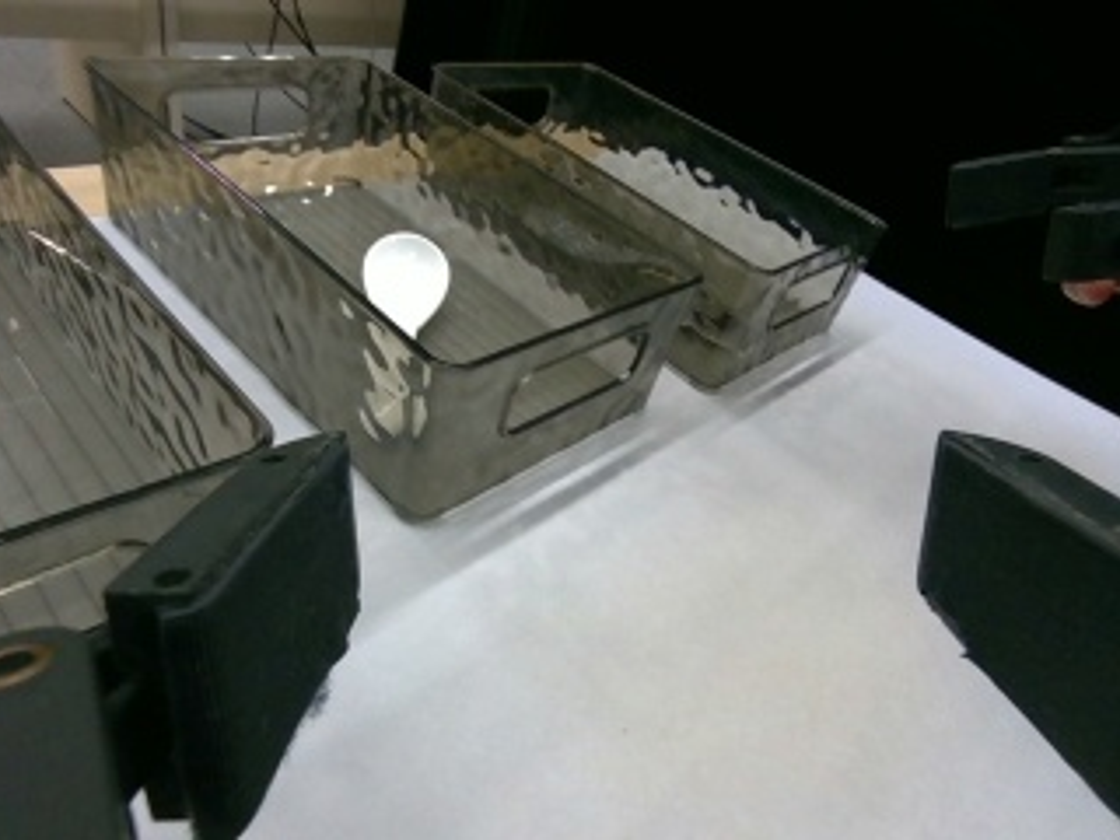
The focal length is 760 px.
The span of the smoked plastic tray at <285, 197> along its longest direction is 27.2 cm.
